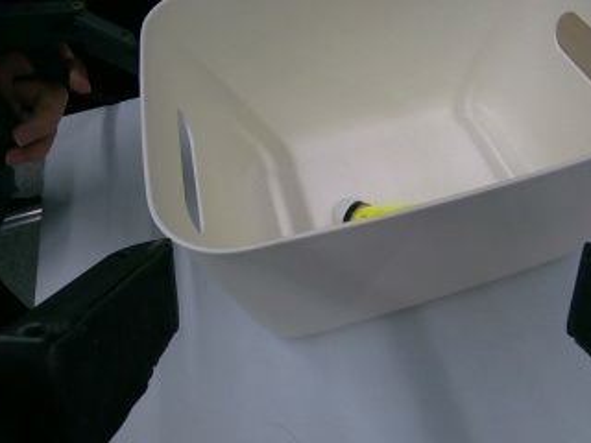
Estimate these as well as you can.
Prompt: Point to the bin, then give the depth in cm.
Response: [458, 250], 19.0 cm

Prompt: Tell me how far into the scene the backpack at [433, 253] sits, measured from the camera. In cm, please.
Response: Can't see any backpack

